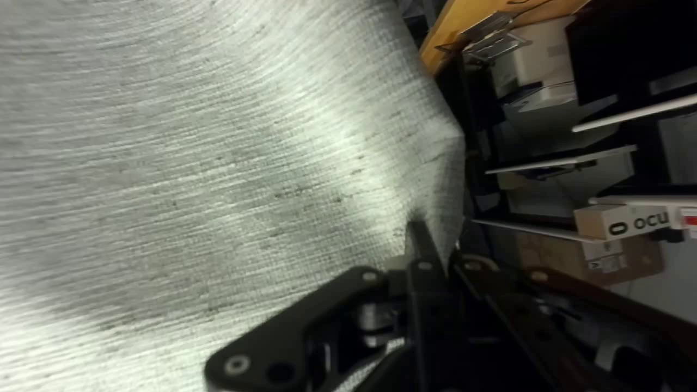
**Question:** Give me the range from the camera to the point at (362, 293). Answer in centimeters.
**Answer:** 11.2 cm.

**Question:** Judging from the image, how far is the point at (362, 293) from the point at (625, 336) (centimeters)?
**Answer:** approx 6.7 cm

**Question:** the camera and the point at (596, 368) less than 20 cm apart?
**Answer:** yes

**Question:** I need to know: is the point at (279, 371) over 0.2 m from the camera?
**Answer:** no

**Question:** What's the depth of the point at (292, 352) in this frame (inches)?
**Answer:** Close to 3.6 in.

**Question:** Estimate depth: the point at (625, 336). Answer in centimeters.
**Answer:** About 10.0 cm from the camera.

